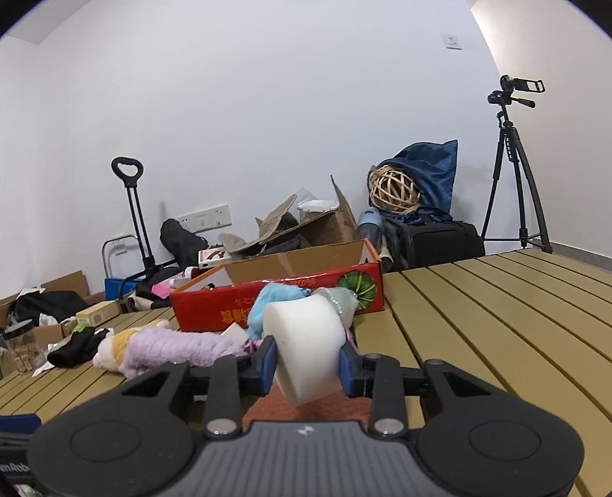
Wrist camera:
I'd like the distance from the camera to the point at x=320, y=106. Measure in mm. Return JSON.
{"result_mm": 1033}
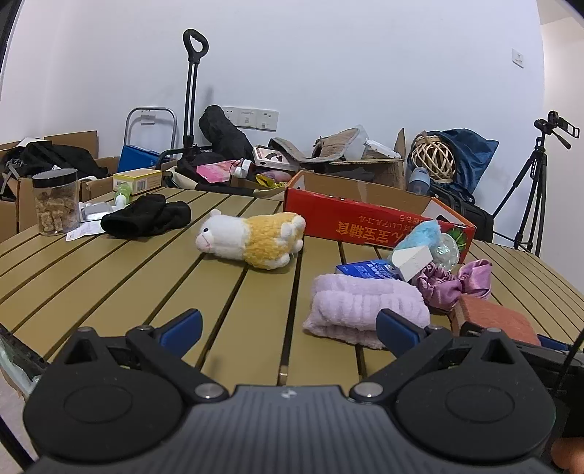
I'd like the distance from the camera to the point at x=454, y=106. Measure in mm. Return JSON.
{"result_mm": 967}
